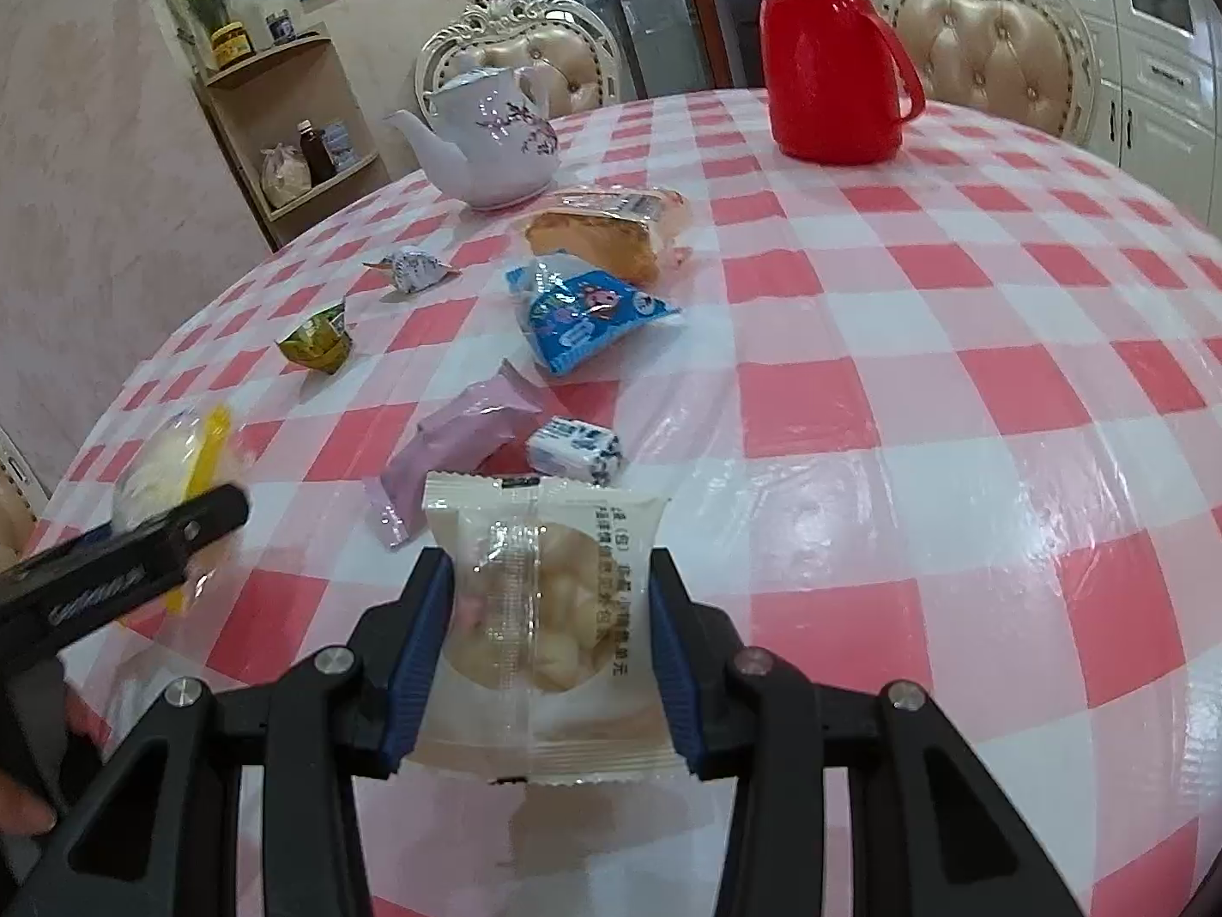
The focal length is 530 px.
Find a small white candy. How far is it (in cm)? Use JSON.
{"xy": [577, 449], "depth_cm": 20.4}
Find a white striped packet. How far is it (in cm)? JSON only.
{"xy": [414, 269], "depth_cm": 41.2}
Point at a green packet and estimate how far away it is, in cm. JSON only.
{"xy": [316, 337], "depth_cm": 34.6}
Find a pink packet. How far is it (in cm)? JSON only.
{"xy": [453, 443], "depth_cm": 22.2}
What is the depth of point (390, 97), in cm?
119.8
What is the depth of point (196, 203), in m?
0.867
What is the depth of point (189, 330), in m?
0.655
